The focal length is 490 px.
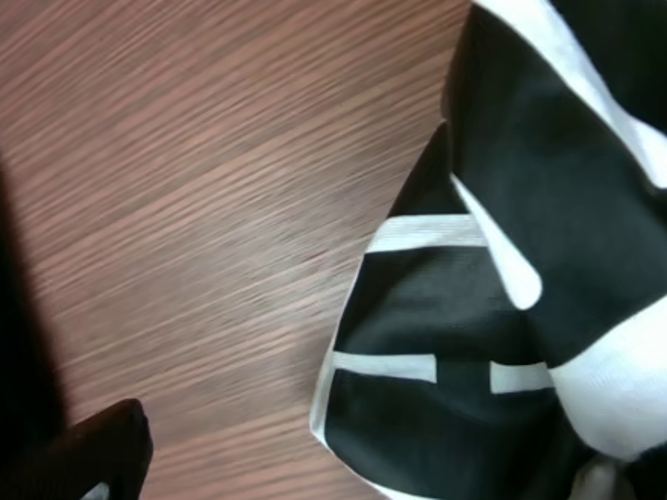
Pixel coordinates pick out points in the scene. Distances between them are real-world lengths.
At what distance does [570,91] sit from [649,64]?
1.3cm

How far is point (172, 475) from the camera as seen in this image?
6.07 inches

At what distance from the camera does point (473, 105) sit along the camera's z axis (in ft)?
0.242

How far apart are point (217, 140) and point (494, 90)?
0.088 m

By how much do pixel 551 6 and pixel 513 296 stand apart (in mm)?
44

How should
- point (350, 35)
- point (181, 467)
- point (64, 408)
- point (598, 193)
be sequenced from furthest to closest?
point (64, 408), point (181, 467), point (350, 35), point (598, 193)

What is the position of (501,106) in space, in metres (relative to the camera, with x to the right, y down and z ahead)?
(0.025, -0.021, 0.071)

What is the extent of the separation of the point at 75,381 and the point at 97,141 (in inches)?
3.07

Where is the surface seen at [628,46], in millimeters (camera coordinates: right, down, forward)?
(43, -30, 67)

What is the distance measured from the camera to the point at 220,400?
0.474 feet

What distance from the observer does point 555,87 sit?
0.068 m

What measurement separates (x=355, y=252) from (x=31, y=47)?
0.433 ft

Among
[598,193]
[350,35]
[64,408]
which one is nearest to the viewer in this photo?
[598,193]

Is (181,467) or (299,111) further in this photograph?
(181,467)

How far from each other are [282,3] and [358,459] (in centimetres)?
11.1

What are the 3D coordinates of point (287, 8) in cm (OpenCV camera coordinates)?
(-1.2, -6.2, 12.9)

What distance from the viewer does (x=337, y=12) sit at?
4.81 inches

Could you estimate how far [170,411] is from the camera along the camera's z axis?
0.153 m

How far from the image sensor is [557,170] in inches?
2.67

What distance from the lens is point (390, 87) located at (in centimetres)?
11.7

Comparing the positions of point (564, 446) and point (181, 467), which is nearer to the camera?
point (564, 446)

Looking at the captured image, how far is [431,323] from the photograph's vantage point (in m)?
0.089
